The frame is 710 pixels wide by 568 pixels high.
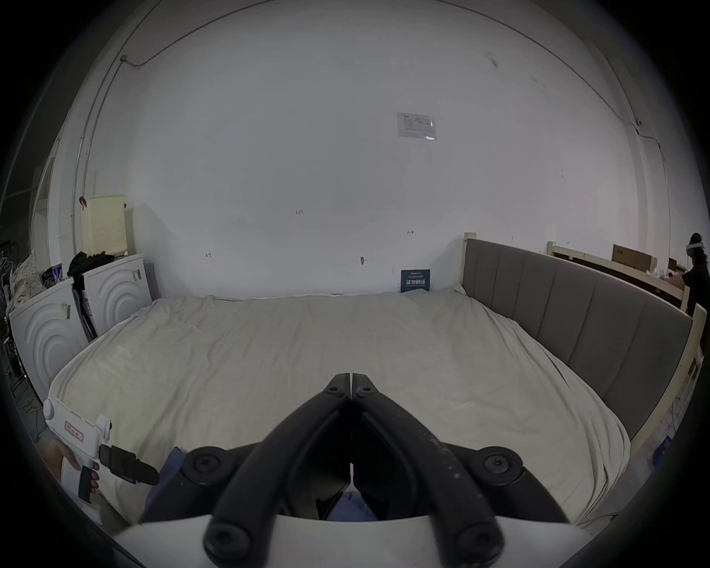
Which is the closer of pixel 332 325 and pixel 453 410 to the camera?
pixel 453 410

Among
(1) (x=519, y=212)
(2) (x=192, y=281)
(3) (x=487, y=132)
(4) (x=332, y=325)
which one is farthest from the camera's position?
(2) (x=192, y=281)

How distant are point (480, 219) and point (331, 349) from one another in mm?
1122

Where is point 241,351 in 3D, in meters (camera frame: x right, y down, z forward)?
(-0.367, 0.214, 0.593)

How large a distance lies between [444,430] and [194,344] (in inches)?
31.78

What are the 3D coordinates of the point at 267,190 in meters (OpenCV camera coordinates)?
(-0.492, -0.526, 1.030)

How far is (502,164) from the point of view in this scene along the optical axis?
981 mm

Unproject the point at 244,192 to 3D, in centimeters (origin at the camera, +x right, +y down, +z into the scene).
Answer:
(-63.7, -53.2, 102.4)

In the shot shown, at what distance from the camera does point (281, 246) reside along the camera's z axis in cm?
112.3

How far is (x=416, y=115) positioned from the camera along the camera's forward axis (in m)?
0.917

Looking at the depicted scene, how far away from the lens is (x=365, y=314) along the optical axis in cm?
86.7

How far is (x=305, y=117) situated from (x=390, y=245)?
2.932ft

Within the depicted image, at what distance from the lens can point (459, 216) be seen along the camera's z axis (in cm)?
108.9

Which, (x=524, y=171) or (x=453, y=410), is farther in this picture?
(x=524, y=171)

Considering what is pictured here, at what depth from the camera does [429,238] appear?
1.127 metres

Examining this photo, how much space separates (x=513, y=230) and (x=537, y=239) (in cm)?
26.8

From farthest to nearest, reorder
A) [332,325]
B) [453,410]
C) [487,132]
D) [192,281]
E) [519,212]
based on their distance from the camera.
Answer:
[192,281], [519,212], [487,132], [332,325], [453,410]

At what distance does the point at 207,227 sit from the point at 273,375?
108.7 cm

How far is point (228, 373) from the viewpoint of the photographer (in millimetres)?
485

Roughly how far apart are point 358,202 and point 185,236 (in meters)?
1.157

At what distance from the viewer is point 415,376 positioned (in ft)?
1.608

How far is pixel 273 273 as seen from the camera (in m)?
1.163

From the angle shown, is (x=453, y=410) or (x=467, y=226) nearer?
(x=453, y=410)
